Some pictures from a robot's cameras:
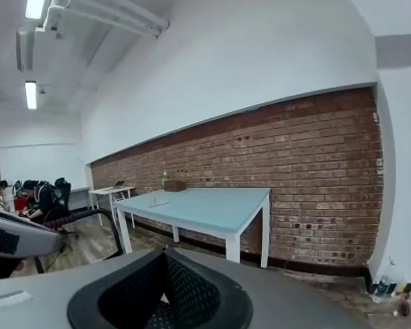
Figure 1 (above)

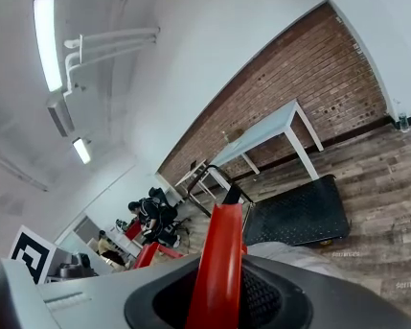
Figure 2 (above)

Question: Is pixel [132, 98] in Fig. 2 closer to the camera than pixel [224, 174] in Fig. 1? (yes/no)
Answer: no

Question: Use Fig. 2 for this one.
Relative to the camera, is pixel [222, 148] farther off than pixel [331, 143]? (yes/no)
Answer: yes

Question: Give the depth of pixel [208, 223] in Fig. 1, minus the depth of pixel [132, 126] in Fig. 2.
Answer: -10.3 feet

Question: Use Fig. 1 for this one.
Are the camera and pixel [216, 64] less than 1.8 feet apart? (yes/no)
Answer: no

